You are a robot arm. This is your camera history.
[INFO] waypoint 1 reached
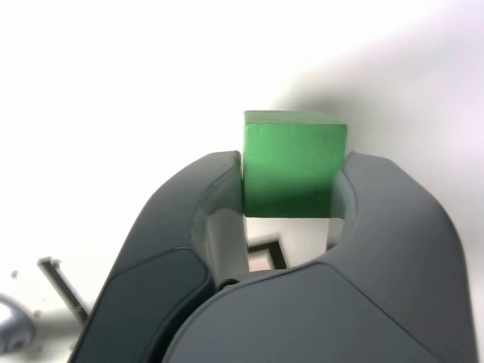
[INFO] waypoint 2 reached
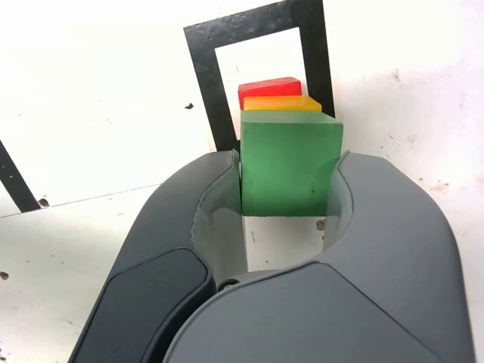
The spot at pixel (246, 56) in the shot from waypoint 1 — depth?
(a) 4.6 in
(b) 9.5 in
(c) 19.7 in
(b) 9.5 in
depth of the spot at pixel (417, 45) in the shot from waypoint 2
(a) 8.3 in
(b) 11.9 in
(a) 8.3 in
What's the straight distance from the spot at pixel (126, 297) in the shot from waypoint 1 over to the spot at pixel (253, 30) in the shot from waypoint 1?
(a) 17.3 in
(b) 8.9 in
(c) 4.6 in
(b) 8.9 in
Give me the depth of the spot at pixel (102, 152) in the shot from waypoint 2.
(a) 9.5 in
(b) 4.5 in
(a) 9.5 in
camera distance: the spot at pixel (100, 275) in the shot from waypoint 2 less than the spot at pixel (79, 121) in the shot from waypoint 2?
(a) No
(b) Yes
(a) No
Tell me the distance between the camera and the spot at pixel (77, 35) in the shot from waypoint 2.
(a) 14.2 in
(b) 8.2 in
(b) 8.2 in
